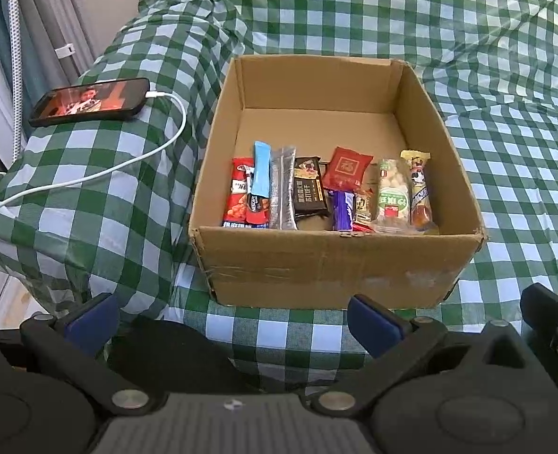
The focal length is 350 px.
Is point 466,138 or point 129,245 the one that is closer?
point 129,245

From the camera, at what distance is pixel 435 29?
0.627m

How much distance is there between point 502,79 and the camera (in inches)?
25.23

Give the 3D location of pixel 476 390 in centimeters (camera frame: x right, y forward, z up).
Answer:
(4.3, 6.0, -3.4)

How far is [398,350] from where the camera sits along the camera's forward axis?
0.083m

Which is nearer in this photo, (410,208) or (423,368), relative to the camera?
(423,368)

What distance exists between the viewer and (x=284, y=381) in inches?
15.13

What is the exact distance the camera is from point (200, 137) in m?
0.551

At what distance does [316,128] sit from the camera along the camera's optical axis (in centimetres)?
53.7

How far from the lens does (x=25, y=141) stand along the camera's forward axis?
742 mm

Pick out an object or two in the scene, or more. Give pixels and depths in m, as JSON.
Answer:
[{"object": "phone", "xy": [90, 102], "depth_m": 0.364}, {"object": "cardboard box", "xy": [333, 264], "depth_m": 0.320}]

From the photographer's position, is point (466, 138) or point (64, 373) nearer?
point (64, 373)

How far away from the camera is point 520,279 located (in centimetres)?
38.2

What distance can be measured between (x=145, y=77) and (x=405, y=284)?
419 millimetres

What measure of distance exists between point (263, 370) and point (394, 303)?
6.53 inches

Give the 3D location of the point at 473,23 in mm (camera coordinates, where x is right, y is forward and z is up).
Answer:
(452, 602, 439)

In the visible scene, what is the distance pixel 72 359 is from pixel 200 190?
27.0 cm

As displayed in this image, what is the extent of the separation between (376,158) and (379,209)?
125mm
